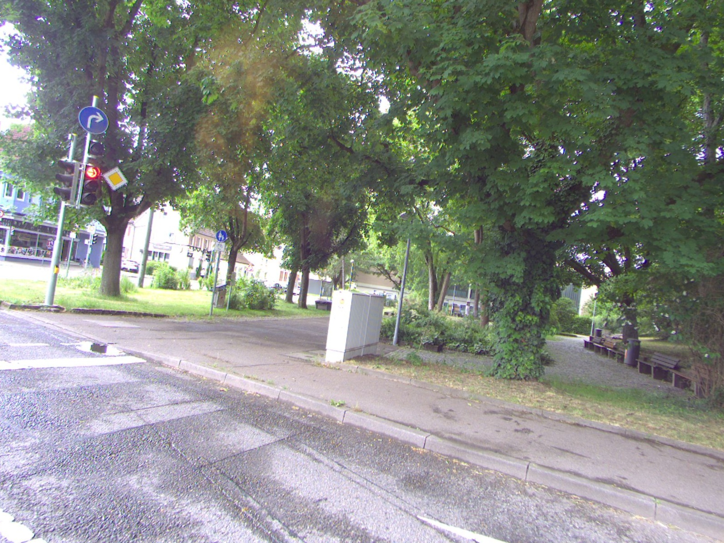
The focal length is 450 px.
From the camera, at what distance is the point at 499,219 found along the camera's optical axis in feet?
24.1

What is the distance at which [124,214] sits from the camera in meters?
15.9

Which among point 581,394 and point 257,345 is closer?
point 581,394

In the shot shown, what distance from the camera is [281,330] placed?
46.8 feet

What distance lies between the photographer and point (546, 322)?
335 inches

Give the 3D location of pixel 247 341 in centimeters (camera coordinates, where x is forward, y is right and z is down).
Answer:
(1056, -269, 159)

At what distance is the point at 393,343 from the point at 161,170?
370 inches

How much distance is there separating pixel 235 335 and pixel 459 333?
9133mm

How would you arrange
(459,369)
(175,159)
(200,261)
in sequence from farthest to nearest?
1. (200,261)
2. (175,159)
3. (459,369)

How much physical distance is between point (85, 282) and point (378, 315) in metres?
15.8

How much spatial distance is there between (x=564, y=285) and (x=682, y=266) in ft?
9.73

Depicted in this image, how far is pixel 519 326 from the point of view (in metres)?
8.40

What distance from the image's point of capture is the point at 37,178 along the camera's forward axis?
13.9m

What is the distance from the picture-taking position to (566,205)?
8134 millimetres

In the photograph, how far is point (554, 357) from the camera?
17158 millimetres

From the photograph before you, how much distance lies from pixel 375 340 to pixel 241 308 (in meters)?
11.8

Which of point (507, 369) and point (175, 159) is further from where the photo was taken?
point (175, 159)

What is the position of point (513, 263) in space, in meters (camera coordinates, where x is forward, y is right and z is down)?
(7.81, 2.68, -0.13)

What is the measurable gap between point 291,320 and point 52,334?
1093cm

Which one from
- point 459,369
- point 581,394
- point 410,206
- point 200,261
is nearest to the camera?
point 581,394

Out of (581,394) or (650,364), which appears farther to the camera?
(650,364)

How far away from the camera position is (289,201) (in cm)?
2177

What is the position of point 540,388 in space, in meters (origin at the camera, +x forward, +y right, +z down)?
(8.03, 3.25, 2.05)
